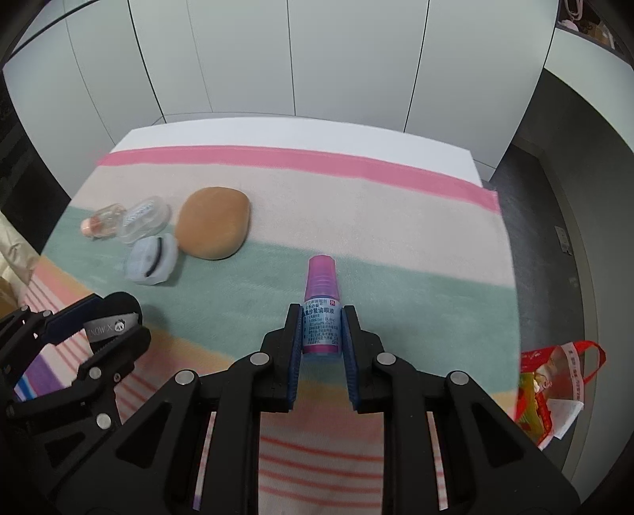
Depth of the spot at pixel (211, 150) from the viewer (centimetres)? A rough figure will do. 24 cm
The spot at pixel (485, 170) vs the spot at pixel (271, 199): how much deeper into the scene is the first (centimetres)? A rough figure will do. 64 cm
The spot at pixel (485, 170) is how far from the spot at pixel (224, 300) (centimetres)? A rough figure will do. 112 cm
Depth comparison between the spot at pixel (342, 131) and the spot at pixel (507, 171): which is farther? The spot at pixel (507, 171)
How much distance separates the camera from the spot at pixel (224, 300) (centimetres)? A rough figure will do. 15 cm
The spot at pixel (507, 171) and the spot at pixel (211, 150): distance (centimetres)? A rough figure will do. 132 cm
